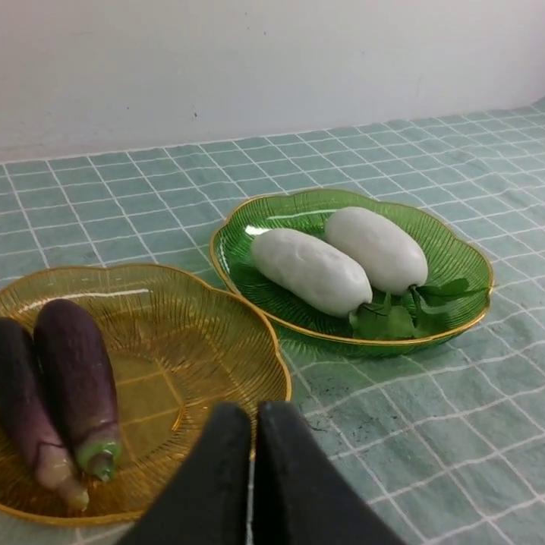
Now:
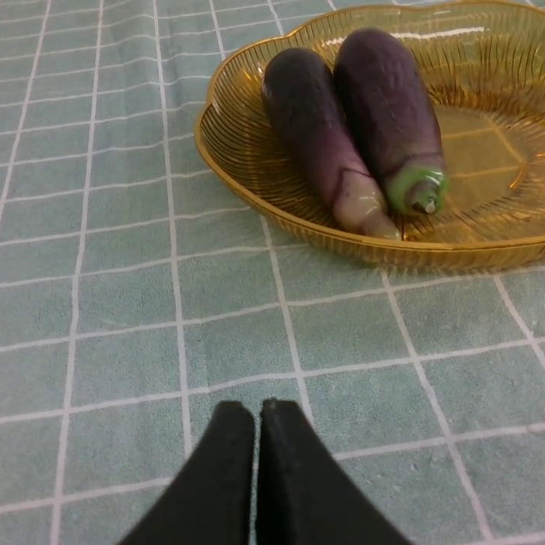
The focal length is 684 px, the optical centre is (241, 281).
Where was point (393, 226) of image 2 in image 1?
[82, 487]
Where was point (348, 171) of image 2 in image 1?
[43, 445]
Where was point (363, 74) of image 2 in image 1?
[56, 345]
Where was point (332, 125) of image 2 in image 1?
[30, 400]
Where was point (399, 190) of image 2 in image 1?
[84, 459]
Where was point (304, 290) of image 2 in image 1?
out of view
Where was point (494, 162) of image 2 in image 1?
[162, 404]
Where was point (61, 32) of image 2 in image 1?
out of view
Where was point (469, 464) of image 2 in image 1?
out of view
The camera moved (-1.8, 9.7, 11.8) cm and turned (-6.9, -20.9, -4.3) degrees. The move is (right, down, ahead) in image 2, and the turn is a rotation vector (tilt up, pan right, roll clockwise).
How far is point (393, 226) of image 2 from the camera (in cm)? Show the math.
In image 1: (82, 487)
Lens distortion: small
Corrected for the turn = (82, 487) rotated by (6.9, 20.9, 4.3) degrees = (324, 393)
Shift in y = 393 − 226 = 167 px
Pixels from centre = 393 − 281 = 112 px
Depth = (focal length × move down − pixels from centre × move ahead) ÷ shift = (684 × 9.7 − 112 × 11.8) ÷ 167 = (6634.8 − 1321.6) ÷ 167 = 5313.2 ÷ 167 = 31.8 cm
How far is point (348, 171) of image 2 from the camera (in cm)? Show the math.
In image 1: (43, 445)
Lens distortion: small
Corrected for the turn = (43, 445) rotated by (6.9, 20.9, 4.3) degrees = (291, 349)
Shift in y = 349 − 171 = 178 px
Pixels from centre = 349 − 281 = 68 px
Depth = (focal length × move down − pixels from centre × move ahead) ÷ shift = (684 × 9.7 − 68 × 11.8) ÷ 178 = (6634.8 − 802.4) ÷ 178 = 5832.4 ÷ 178 = 32.8 cm
